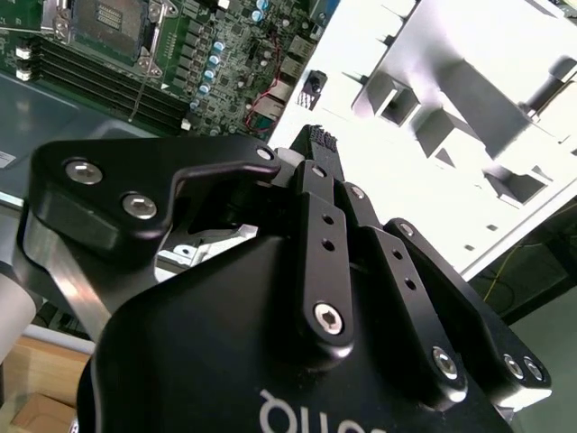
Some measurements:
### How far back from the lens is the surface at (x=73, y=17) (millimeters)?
296 mm

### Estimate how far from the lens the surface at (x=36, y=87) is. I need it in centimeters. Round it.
33 cm

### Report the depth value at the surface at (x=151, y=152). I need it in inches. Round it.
4 in

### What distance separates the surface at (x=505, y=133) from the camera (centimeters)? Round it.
23 cm

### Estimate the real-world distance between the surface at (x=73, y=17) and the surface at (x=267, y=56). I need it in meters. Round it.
0.17 m

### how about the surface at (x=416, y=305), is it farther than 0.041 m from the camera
Yes

